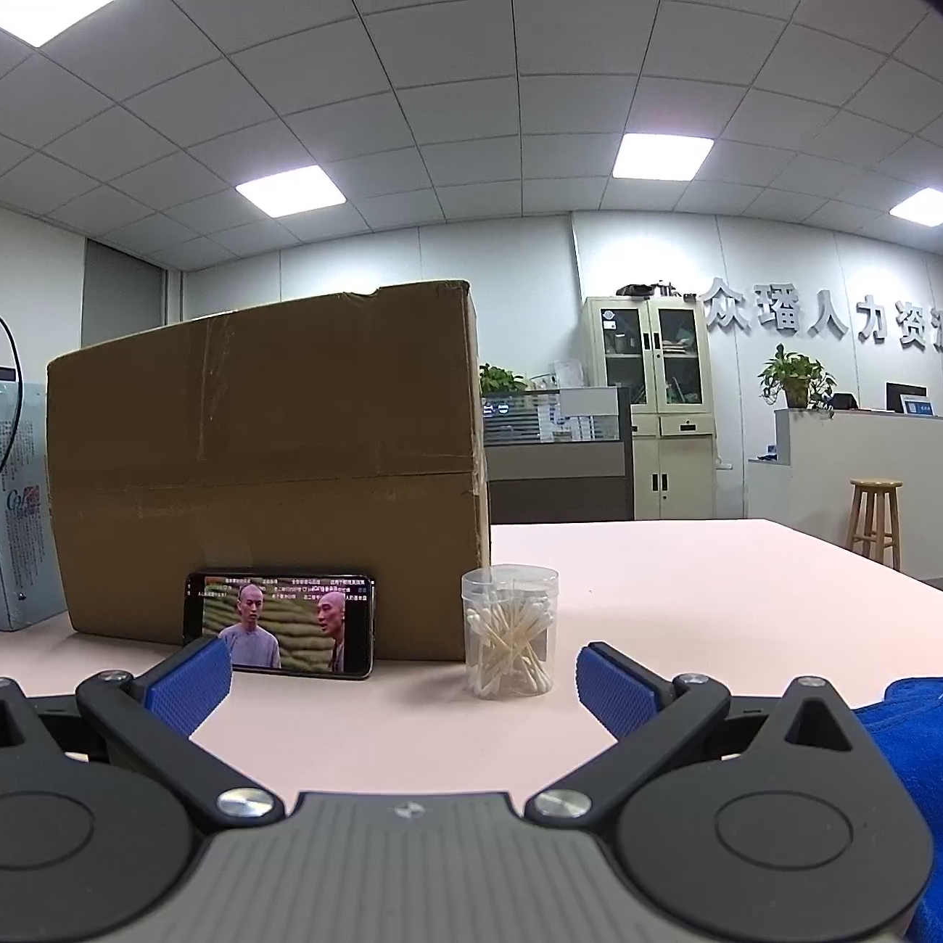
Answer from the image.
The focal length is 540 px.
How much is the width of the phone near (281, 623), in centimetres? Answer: The estimated width of the phone near (281, 623) is 8.2 cm.
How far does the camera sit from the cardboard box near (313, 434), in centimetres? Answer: From the lens, the cardboard box near (313, 434) is about 42.4 cm away.
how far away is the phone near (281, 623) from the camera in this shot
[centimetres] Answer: The phone near (281, 623) lies at roughly 41.9 cm from the camera.
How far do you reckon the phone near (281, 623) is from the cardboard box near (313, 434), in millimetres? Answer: From the phone near (281, 623) to the cardboard box near (313, 434) it is 153 mm.
